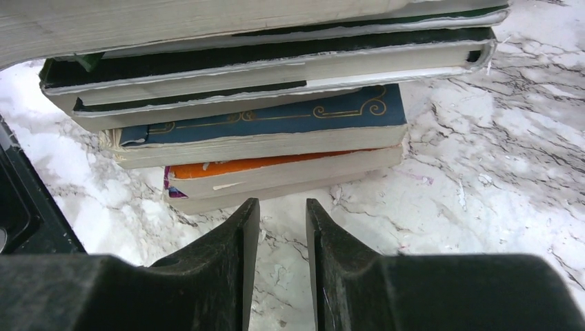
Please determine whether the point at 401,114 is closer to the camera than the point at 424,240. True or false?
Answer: True.
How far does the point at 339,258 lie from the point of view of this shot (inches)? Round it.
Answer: Around 3 inches.
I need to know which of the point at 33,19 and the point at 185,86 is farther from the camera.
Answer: The point at 185,86.
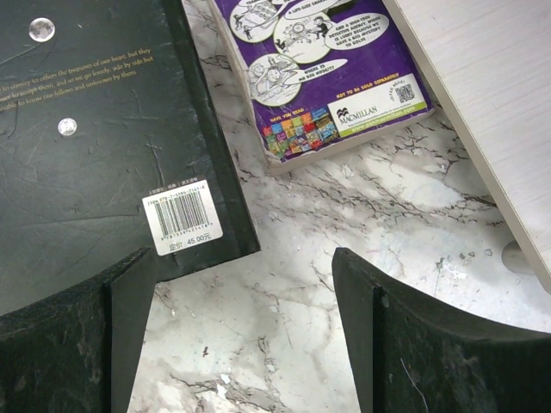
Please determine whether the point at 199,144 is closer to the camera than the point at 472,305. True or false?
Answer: True.
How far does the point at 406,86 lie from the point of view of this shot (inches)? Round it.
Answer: Around 11 inches.
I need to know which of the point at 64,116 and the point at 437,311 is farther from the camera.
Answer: The point at 64,116.
